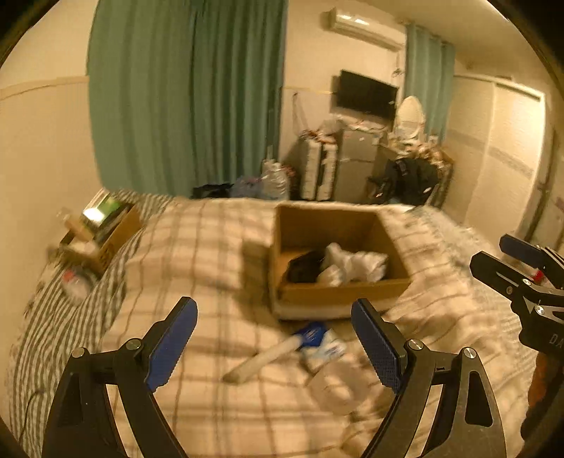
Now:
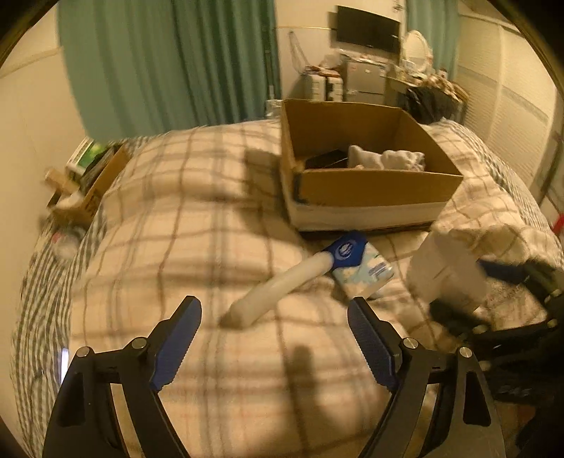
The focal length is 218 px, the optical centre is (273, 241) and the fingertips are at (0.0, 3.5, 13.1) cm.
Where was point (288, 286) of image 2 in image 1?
[269, 358]
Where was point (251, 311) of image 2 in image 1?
[244, 373]
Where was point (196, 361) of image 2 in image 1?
[209, 401]
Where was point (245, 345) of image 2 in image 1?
[240, 394]
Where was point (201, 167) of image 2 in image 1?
[209, 258]
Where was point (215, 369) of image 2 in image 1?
[222, 406]
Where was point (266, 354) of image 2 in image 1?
[252, 401]
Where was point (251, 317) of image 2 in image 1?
[243, 377]
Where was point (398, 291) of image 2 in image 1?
[349, 364]
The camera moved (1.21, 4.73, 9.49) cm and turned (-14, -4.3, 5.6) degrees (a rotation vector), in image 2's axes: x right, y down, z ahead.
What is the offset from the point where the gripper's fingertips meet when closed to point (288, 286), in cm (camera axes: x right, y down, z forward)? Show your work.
Same point in image 1: (269, 358)
Lens distortion: too large to triangulate
Estimated depth: about 17.7 cm
Right of the camera = (x - centre x) * depth / focal length = (288 - 273) * 17.7 / 218 = 1.2 cm
Down from the camera = (y - centre y) * depth / focal length = (286 - 241) * 17.7 / 218 = 3.7 cm
From the fingertips = (right, down, depth) - fingertips = (1.2, 3.7, 17.7) - (0.0, 3.5, 13.1) = (1.2, 0.2, 4.6) cm
Would the fingertips close on that exact spot? no
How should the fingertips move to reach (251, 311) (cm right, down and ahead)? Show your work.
Same point in image 1: (244, 373)
Lens distortion: too large to triangulate
Estimated depth: about 14.5 cm
Right of the camera: about -1.6 cm
Down from the camera: about 4.9 cm
From the fingertips = (right, down, depth) - fingertips = (-1.6, 4.9, 14.5) - (0.0, 3.5, 13.1) = (-1.6, 1.4, 1.4) cm
Would the fingertips close on that exact spot? maybe
